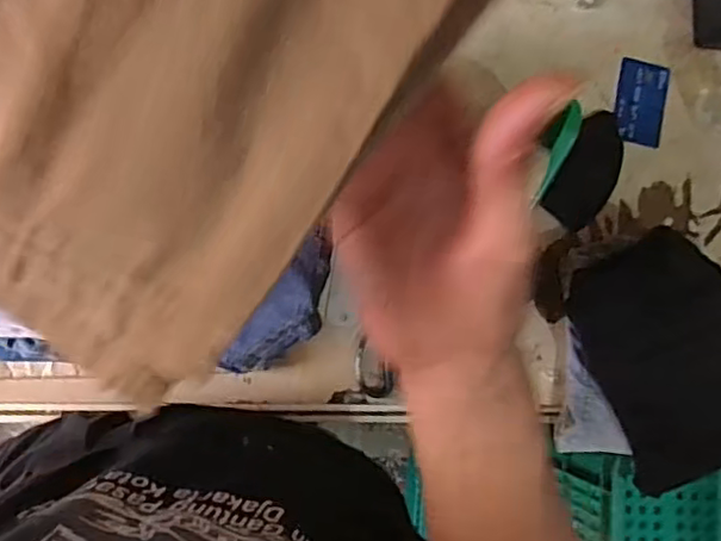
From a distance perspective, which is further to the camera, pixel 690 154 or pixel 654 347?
pixel 690 154

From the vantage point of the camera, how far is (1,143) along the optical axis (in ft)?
0.624

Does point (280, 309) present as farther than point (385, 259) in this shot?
Yes

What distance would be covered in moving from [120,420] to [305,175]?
34.2cm

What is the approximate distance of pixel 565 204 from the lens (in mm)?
693

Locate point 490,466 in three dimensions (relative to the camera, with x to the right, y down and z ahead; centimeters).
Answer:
(5.5, 8.3, 29.6)

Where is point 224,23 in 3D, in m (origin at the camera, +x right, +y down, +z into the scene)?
(-0.037, -0.067, 0.190)

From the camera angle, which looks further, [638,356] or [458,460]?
[638,356]

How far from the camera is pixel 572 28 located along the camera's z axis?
2.322ft

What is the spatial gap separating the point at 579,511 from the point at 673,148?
1.283 ft

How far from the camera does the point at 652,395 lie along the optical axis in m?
0.655

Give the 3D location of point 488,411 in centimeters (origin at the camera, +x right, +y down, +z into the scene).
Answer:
(5.1, 5.7, 28.2)

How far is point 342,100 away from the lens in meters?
0.199

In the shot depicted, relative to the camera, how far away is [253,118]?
19.9 centimetres

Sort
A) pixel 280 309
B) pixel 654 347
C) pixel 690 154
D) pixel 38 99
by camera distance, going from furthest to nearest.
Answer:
pixel 690 154, pixel 654 347, pixel 280 309, pixel 38 99

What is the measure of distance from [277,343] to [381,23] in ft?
0.793

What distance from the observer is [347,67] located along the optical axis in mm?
199

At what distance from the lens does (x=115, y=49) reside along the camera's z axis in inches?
7.36

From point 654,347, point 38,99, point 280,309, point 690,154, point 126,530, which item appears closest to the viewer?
point 38,99

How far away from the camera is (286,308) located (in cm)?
40.0

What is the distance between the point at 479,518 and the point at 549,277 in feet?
1.324

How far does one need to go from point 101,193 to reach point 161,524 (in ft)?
0.657

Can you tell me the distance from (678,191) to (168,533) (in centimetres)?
59.6
